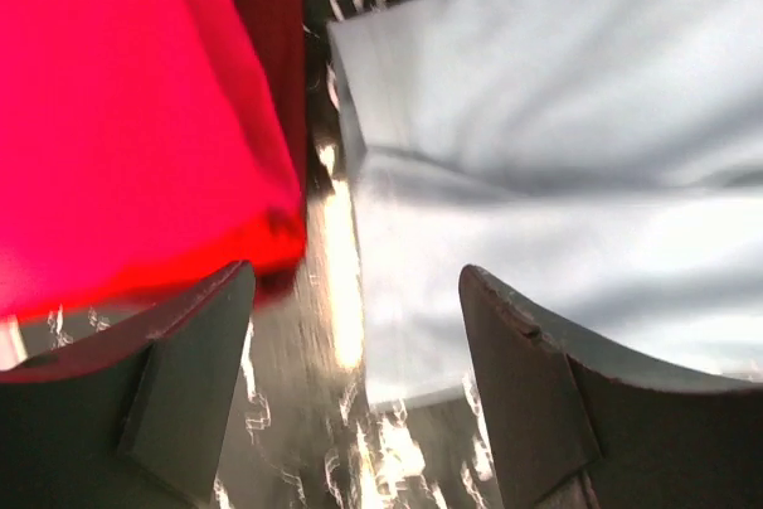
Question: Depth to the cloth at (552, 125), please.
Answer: 23.5 cm.

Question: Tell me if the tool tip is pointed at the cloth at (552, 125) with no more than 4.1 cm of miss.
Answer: No.

